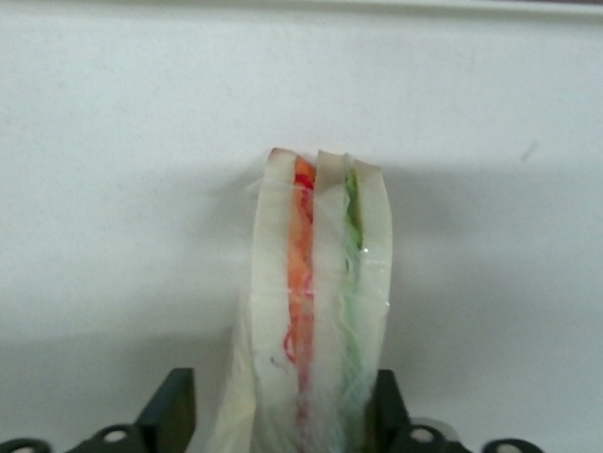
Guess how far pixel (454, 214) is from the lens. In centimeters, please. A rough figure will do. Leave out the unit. 20
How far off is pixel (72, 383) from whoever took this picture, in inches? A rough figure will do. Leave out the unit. 8
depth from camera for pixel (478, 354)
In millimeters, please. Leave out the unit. 216
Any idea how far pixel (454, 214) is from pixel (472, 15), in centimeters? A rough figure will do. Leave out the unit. 8
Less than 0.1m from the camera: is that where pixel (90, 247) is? No.
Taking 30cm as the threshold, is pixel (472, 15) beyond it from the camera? No.
